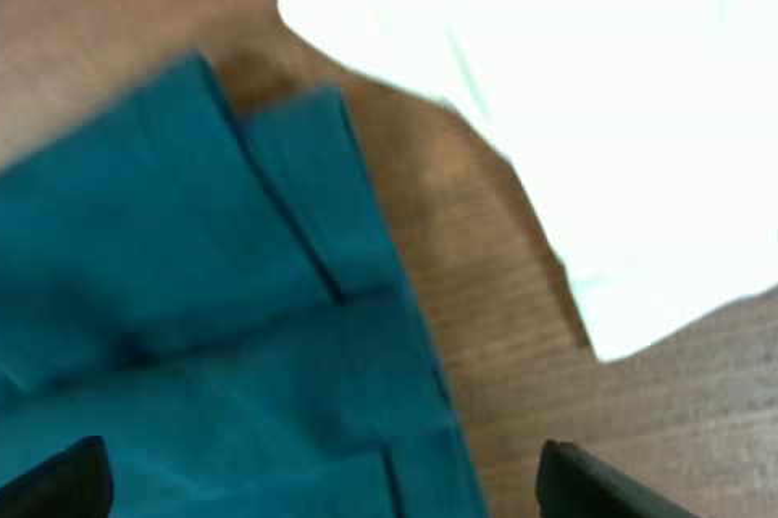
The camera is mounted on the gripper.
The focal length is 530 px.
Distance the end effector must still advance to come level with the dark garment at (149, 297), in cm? approximately 6.6 centimetres
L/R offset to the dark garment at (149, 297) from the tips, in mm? left by 55 millimetres
